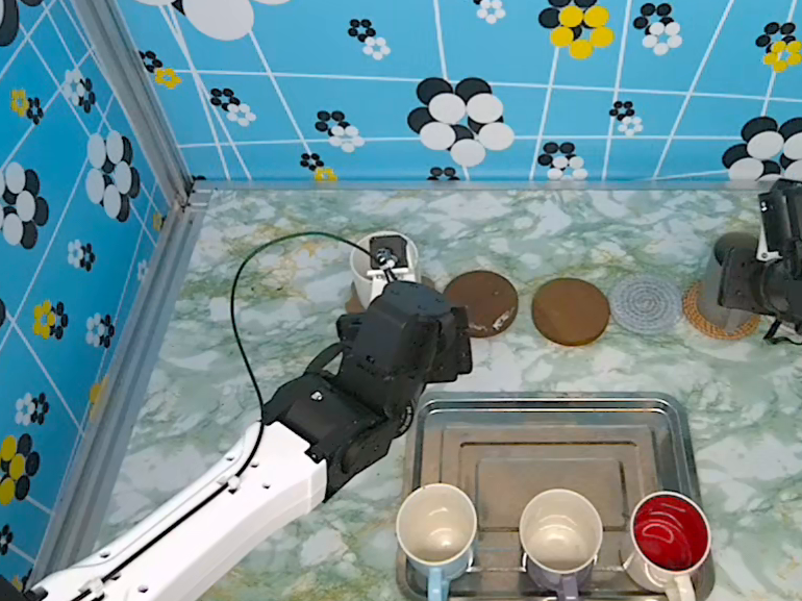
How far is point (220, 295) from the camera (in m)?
1.096
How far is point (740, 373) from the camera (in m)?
1.016
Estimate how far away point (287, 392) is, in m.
0.575
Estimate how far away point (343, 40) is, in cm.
107.2
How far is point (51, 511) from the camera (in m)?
0.945
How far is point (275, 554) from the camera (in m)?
0.868
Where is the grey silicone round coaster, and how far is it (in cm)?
(644, 304), 107.5 cm
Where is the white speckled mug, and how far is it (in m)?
(376, 260), 0.673 m
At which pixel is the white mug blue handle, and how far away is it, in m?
(436, 527), 0.869 m
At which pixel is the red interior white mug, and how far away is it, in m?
(671, 532), 0.859 m
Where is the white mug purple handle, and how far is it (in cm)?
(560, 532), 87.0 cm
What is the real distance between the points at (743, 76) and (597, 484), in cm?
61.8
